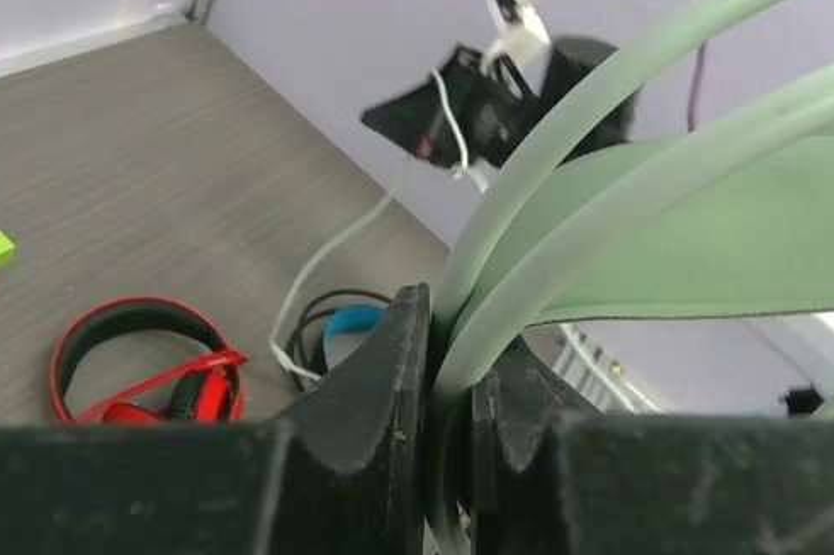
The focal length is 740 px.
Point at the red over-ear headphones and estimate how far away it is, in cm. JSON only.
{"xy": [209, 384], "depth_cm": 63.2}
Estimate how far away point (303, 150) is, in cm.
100.8
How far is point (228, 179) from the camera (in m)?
0.90
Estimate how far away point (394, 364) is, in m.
0.09
